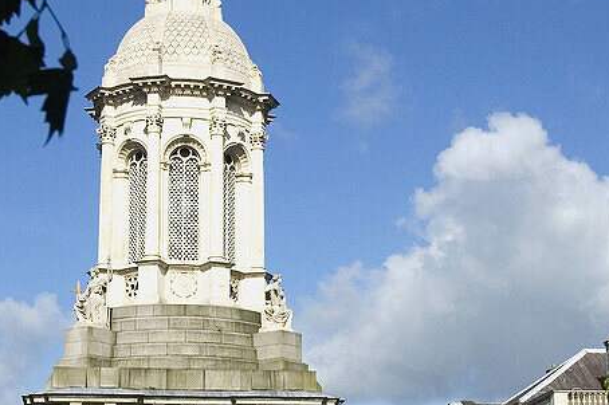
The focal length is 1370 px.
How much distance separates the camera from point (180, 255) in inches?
1592

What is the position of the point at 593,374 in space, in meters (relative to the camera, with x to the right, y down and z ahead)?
(15.45, 9.20, 72.24)

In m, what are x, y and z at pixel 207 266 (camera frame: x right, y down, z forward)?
(-2.80, 1.85, 39.86)

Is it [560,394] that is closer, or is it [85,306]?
[85,306]

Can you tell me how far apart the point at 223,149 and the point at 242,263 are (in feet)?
11.4

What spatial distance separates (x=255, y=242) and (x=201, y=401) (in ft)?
18.8

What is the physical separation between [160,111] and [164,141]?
0.91 metres

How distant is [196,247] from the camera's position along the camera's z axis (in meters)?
40.6

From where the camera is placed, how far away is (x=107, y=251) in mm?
40631

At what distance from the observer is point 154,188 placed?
133 ft

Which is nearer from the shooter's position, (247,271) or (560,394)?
(247,271)

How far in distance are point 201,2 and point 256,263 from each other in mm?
8485

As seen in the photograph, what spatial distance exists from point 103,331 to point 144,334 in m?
1.10

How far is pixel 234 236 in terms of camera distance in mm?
40866

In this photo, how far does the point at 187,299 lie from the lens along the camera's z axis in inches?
1553

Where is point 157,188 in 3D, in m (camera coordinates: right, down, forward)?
(-4.27, -0.40, 40.48)

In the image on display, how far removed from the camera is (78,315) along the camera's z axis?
3819 cm

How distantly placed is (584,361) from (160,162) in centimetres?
3876

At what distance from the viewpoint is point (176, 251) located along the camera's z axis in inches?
1595

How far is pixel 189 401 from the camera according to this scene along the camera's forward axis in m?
37.2
